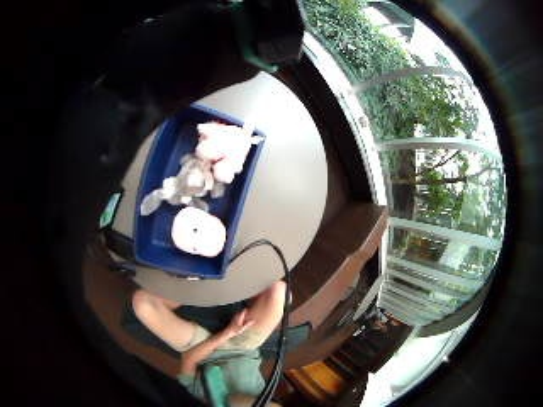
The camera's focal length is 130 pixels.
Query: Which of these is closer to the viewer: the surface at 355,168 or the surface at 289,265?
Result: The surface at 289,265
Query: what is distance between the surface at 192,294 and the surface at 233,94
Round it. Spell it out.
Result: Seventy centimetres
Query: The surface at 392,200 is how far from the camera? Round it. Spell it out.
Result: One hundred thirty-four centimetres
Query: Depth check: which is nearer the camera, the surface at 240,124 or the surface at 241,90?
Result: The surface at 240,124
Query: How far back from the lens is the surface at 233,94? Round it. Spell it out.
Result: Thirty-three centimetres
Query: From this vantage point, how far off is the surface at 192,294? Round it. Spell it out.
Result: Thirty-three centimetres
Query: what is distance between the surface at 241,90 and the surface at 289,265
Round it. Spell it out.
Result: Sixty-nine centimetres
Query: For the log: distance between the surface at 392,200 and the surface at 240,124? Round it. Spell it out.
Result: One hundred ninety-nine centimetres
